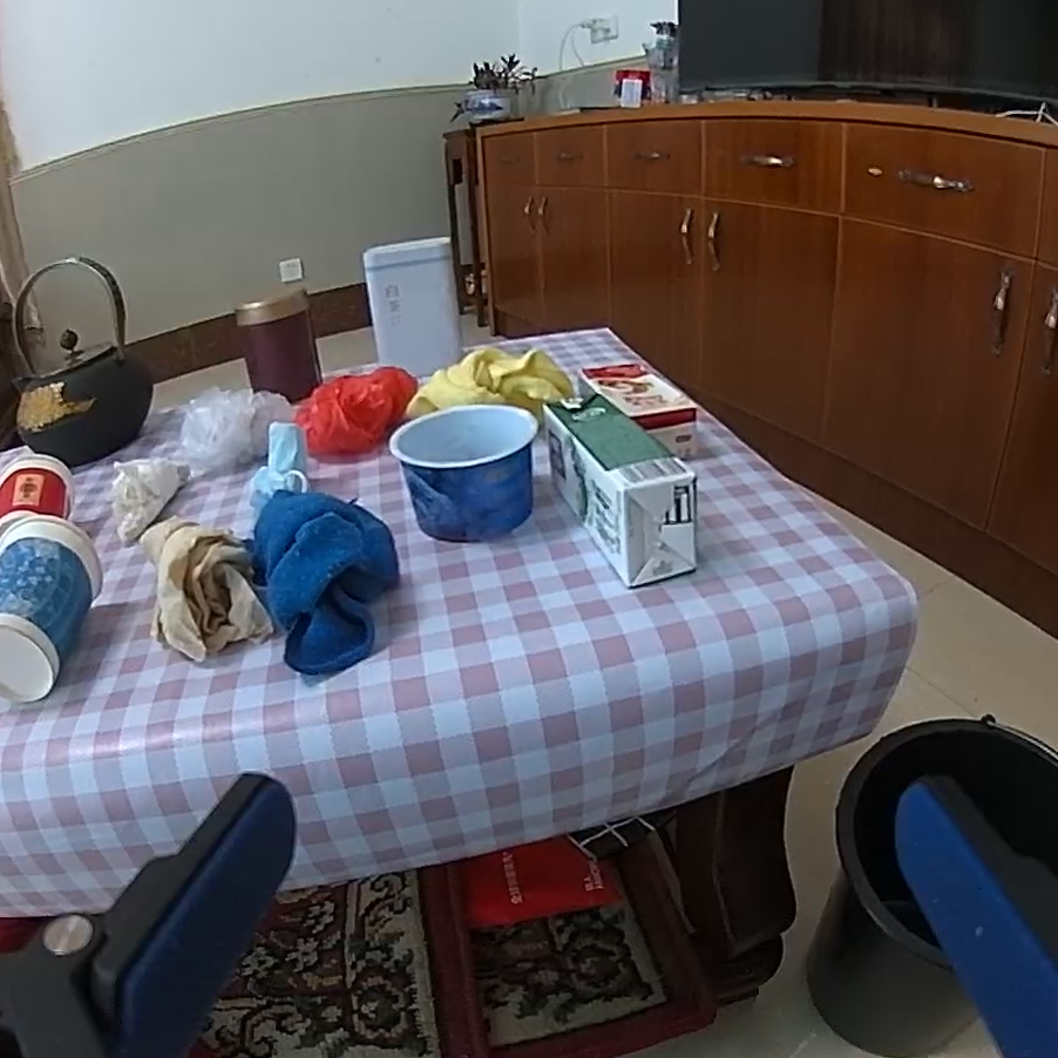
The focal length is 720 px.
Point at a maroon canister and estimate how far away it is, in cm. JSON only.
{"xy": [279, 339], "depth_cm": 57.9}
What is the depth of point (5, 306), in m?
1.79
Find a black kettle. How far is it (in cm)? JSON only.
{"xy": [78, 413], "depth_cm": 50.2}
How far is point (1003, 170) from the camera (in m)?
0.78
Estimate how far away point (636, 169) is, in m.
1.49
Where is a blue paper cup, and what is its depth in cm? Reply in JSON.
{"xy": [481, 467], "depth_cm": 35.7}
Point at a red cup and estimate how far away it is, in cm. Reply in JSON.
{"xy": [32, 488], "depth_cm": 37.8}
